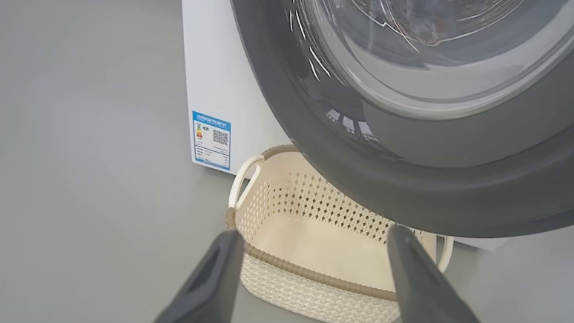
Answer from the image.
The spot at column 222, row 89 is less than 97 centimetres from camera, true?
=> yes
quick q: the spot at column 400, row 189 farther from cam than the spot at column 80, row 104?
=> no
Is the spot at column 307, row 64 nearer the camera than the spot at column 55, row 21, or is it the reverse?
=> the spot at column 307, row 64
Does the spot at column 381, row 5 lie beyond 100 centimetres of the camera?
=> no
